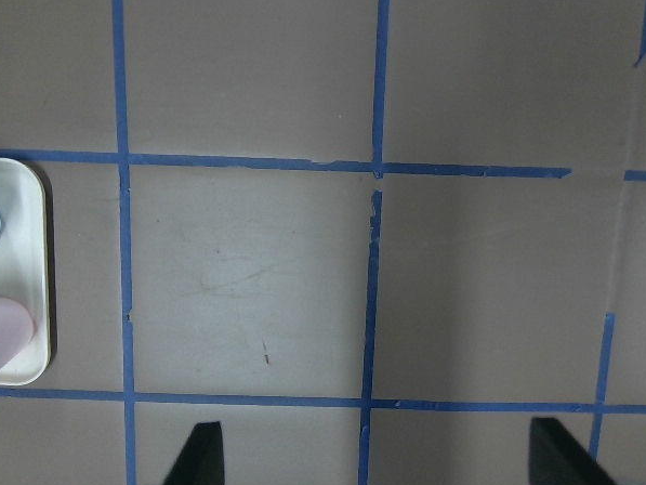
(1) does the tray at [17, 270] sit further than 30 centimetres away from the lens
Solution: yes
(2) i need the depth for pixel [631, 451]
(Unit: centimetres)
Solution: 51.8 centimetres
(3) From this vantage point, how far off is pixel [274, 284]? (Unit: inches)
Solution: 19.5 inches
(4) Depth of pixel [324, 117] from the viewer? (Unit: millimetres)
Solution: 471 millimetres
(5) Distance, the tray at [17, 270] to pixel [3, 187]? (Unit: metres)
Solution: 0.080 metres
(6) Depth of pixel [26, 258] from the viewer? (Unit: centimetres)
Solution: 49.0 centimetres
